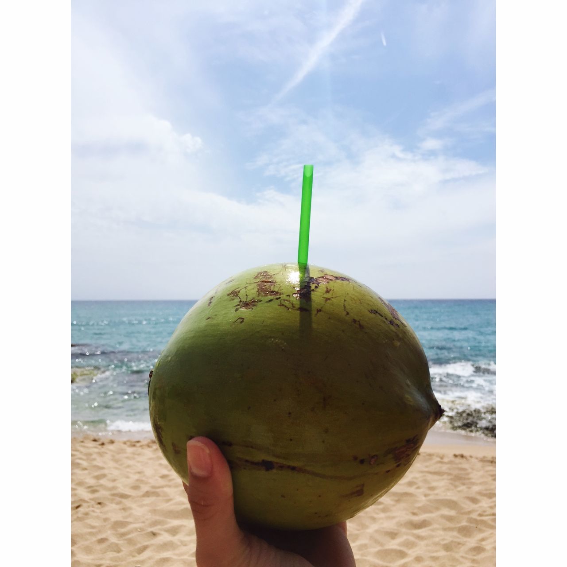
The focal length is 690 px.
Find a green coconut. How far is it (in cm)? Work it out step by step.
Position in the image: (296, 393)
Edge pixels: (166, 345), (423, 440)
Apparent size = √((423 − 166)² + (440 − 345)²) = 274 px
True size ≈ 17.8 cm
Distance = focal length × true size / apparent size = 690 × 17.8 / 274 = 44.8 cm
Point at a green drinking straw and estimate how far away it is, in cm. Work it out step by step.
Position in the image: (305, 216)
Edge pixels: (301, 265), (308, 165)
Apparent size = √((308 − 301)² + (265 − 165)²) = 100 px
True size ≈ 7.3 cm
Distance = focal length × true size / apparent size = 690 × 7.3 / 100 = 50.4 cm
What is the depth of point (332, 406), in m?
0.437
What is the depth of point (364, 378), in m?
0.442
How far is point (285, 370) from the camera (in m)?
0.438
